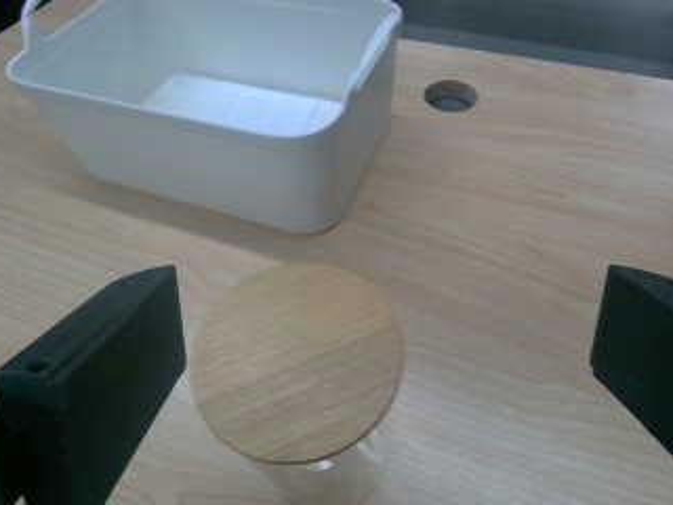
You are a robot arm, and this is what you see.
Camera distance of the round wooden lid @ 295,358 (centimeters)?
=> about 14.3 centimeters
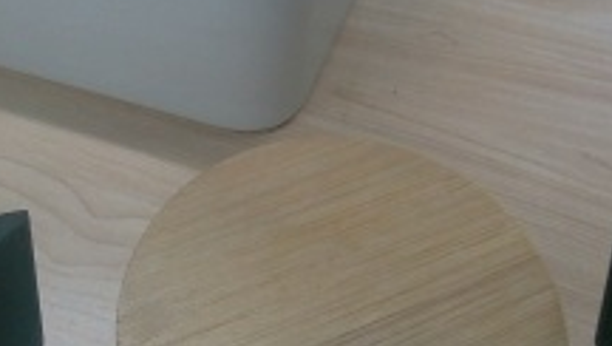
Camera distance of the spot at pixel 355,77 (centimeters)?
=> about 31.1 centimeters
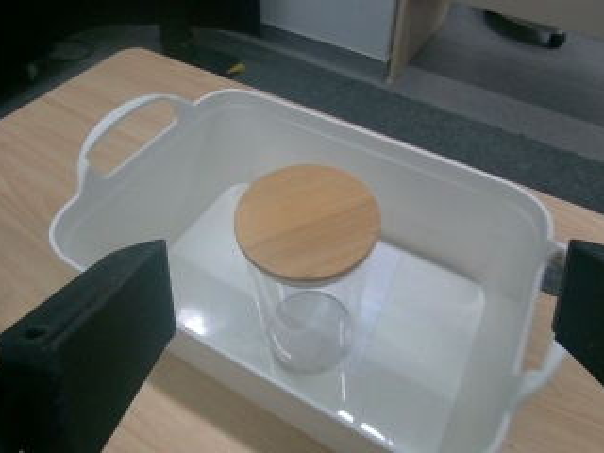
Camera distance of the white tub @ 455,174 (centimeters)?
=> about 26.4 centimeters
